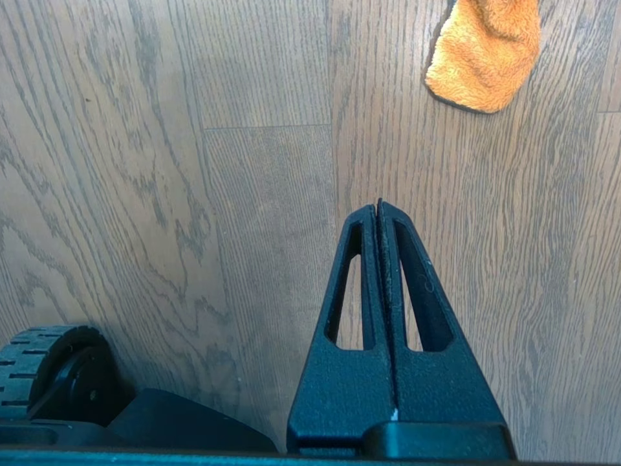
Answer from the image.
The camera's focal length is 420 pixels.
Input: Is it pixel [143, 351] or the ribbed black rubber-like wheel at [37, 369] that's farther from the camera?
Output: pixel [143, 351]
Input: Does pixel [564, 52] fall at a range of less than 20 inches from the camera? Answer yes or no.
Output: yes
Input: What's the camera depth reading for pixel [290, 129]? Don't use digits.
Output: sixteen inches
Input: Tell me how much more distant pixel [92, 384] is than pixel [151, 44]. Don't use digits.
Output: three inches
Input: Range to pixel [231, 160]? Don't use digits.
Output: seventeen inches
